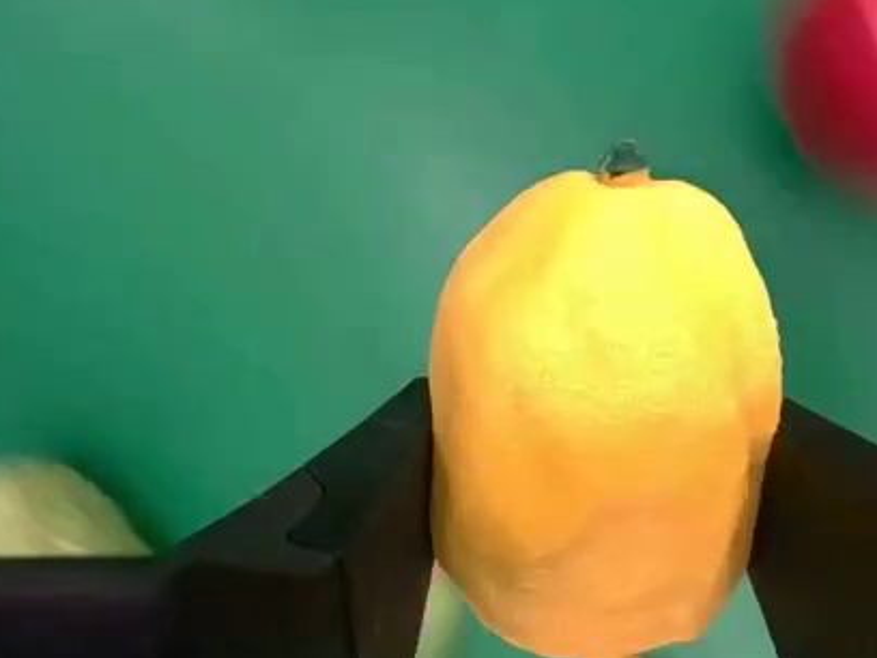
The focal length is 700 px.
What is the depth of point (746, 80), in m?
0.195
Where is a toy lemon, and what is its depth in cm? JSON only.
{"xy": [605, 413], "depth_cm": 7.8}
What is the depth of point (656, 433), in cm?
7.9
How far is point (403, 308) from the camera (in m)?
0.215
